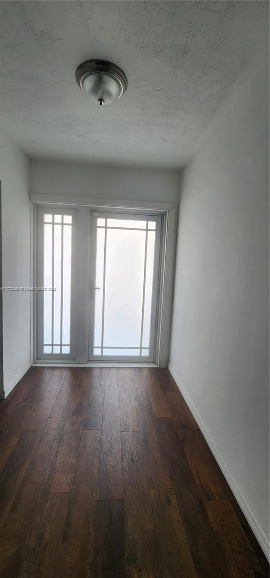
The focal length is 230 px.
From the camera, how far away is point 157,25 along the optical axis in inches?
44.9

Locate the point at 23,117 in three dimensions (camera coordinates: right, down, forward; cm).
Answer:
(-94, -145, 195)

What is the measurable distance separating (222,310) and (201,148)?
1637mm

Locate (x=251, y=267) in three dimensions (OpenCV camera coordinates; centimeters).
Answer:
(70, -13, 139)

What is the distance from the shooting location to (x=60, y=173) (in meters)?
2.84

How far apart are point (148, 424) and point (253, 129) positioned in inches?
92.9

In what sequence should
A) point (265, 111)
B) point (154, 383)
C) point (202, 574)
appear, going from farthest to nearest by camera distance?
1. point (154, 383)
2. point (265, 111)
3. point (202, 574)

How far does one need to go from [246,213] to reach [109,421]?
202cm

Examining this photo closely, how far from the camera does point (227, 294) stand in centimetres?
167

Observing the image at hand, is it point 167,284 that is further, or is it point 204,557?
point 167,284

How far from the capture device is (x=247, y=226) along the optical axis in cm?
145

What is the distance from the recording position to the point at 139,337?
334 centimetres

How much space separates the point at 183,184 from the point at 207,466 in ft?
9.16

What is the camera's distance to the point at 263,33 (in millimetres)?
1153

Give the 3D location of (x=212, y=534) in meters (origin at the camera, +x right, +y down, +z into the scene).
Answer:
(0.42, 1.32, 1.25)

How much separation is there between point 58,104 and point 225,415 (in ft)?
8.51

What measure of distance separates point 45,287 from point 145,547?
2678mm

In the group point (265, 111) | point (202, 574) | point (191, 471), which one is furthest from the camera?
point (191, 471)

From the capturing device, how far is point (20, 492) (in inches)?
56.0

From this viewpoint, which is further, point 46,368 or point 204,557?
point 46,368

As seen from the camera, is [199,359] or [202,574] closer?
[202,574]

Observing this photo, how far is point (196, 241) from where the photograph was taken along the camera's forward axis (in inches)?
92.3

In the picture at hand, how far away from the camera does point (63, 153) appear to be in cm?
261
